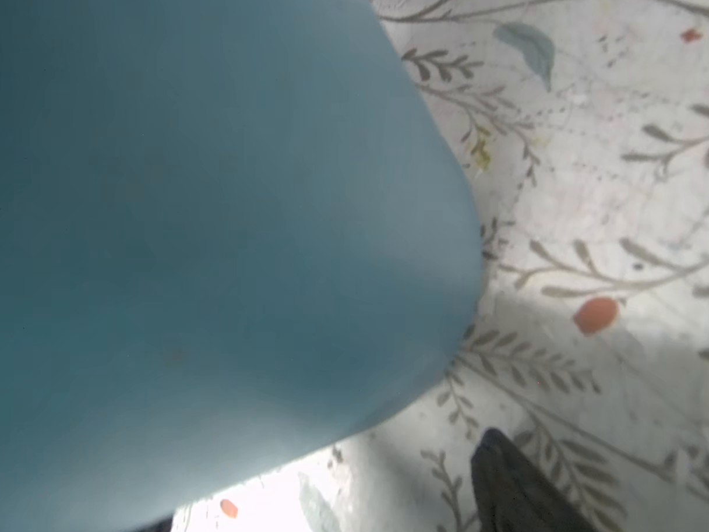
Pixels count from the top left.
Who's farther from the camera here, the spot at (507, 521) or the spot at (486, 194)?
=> That's the spot at (486, 194).
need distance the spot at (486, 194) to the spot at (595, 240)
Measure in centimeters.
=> My estimate is 3.1cm.
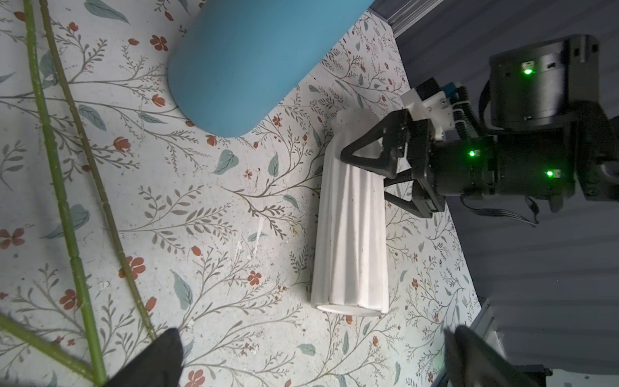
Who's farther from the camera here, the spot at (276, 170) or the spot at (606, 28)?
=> That's the spot at (606, 28).
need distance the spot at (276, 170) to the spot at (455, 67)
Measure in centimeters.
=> My estimate is 60.1cm.
